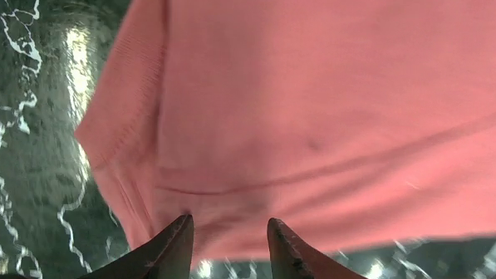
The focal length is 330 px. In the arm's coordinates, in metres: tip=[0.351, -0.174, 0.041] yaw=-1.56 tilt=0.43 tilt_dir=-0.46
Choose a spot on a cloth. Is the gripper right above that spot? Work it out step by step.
Cloth: at (328, 108)
Going straight down, the gripper lands at: (222, 201)
Gap right in the image ≈ 0.052 m
Gap up in the image ≈ 0.047 m
Image right, in the arm's axes = (cos(yaw), sin(yaw)) = (cos(-1.56), sin(-1.56)) = (0.011, -1.000)
Image up, in the arm's axes = (-sin(yaw), cos(yaw)) = (1.000, 0.011)
Move = gap right × image right + gap up × image up = 0.052 × (0.011, -1.000) + 0.047 × (1.000, 0.011) = (0.048, -0.051) m
New position = tip + move = (0.351, -0.174) + (0.048, -0.051) = (0.399, -0.225) m
Length of the move = √(0.048² + (-0.051)²) = 0.070 m
Lined up (within 0.02 m)? 0.070 ≥ 0.02, so no
